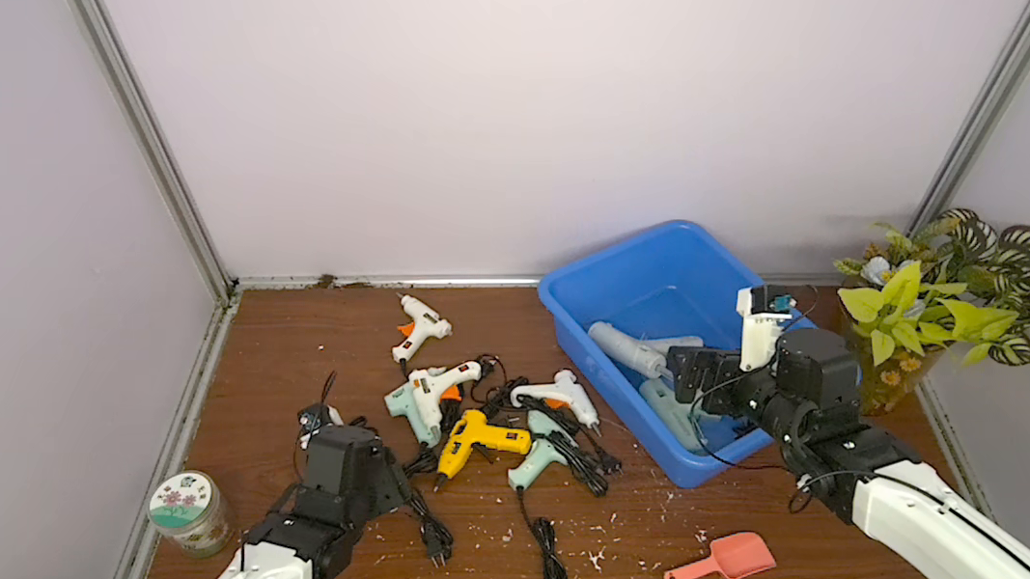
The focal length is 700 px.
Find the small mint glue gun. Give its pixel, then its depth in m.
(544, 452), 0.995 m
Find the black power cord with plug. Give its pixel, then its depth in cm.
(555, 574), 89.7 cm
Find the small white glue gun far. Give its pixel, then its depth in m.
(426, 322), 1.173 m
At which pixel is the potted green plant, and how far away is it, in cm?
(901, 297), 87.2 cm
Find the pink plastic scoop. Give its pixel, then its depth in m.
(745, 553), 0.912 m
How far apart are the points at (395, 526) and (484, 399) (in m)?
0.230
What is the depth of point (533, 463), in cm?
98.2
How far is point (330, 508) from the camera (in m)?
0.676
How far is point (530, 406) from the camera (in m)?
1.035
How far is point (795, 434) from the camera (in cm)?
63.2
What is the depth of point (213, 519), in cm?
89.3
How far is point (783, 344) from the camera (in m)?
0.649
